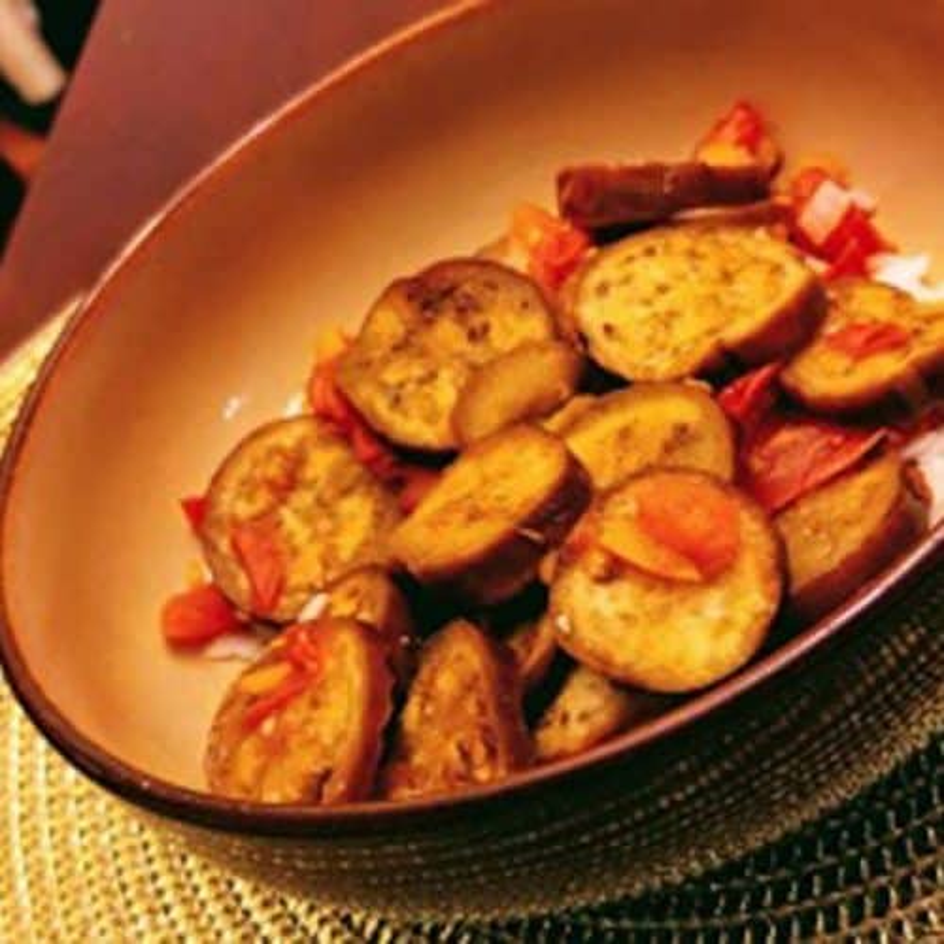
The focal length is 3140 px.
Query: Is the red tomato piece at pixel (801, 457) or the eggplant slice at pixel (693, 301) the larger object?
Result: Probably the eggplant slice.
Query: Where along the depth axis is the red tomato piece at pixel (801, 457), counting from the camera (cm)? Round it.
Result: About 53 cm.
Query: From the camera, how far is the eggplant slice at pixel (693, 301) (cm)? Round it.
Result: About 56 cm.
